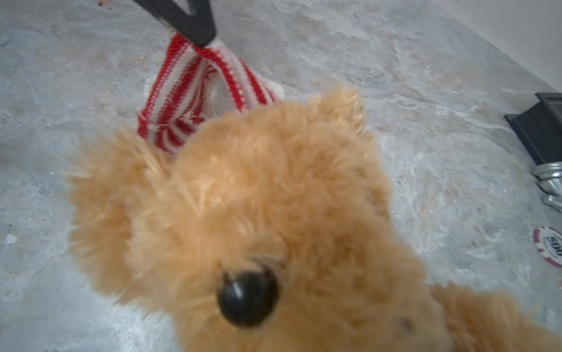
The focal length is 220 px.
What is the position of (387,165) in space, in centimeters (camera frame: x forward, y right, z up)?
(25.1, 12.0, 1.0)

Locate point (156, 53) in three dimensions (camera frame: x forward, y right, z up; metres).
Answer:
(0.271, -0.155, 0.141)

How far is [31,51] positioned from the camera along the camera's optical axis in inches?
9.64

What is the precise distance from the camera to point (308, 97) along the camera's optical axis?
0.913ft

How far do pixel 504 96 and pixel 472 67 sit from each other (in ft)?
0.201

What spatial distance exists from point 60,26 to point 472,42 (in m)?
0.620

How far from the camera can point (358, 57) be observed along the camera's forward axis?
1.088ft

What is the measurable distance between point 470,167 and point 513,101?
16.7 cm

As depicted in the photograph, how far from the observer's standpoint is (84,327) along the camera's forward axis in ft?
0.479

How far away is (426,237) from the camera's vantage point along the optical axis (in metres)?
0.219

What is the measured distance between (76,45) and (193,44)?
0.236 metres

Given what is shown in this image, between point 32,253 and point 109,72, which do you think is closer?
point 32,253

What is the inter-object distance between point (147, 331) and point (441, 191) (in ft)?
0.997

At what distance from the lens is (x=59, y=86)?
23.0cm

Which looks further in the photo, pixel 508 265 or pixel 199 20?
pixel 508 265

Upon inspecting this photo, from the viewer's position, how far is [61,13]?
27.8cm

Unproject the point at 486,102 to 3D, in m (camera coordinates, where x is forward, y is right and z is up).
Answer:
(0.330, 0.298, 0.099)

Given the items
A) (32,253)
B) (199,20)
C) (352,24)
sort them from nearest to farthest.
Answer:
(199,20) → (32,253) → (352,24)

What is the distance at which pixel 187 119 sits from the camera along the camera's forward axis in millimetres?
168

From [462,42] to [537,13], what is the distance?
11.6 cm

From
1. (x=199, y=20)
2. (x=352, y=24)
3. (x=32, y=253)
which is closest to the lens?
(x=199, y=20)

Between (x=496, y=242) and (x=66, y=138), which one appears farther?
(x=496, y=242)

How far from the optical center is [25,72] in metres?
0.231
